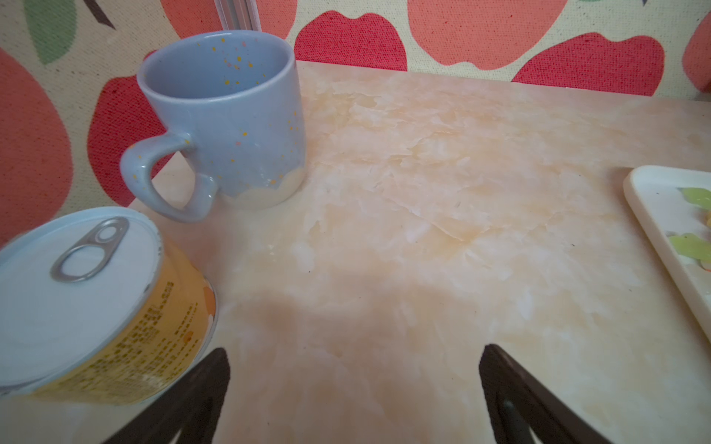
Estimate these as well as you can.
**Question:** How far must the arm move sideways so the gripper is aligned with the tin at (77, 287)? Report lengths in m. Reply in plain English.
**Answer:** The off-center distance of the tin at (77, 287) from the gripper centerline is 0.114 m left.

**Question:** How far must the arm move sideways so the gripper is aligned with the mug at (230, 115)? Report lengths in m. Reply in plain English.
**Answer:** The off-center distance of the mug at (230, 115) from the gripper centerline is 0.064 m left.

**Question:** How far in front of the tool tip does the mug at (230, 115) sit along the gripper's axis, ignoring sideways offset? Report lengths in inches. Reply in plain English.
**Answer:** The forward distance from the fingertips along the tool axis to the mug at (230, 115) is 3.1 in.

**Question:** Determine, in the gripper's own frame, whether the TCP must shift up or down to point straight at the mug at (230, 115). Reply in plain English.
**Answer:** For pointing at the mug at (230, 115), the required vertical shift in the tool frame is up.

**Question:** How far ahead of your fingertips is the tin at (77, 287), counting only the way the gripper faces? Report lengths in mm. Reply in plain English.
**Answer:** Ignoring sideways offset, the tin at (77, 287) is ahead of the fingertips along the tool axis by 18 mm.

